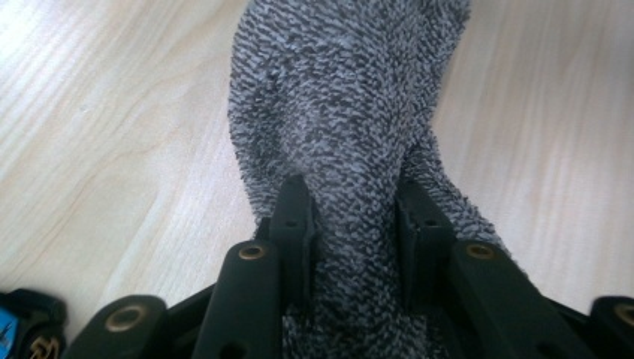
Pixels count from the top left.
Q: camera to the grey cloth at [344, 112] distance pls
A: 7.4 centimeters
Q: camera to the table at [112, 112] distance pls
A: 14.7 centimeters
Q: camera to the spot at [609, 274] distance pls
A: 14.9 centimeters
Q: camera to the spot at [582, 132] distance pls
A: 16.9 centimeters
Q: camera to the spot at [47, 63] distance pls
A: 15.1 centimeters
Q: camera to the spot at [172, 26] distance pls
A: 16.2 centimeters
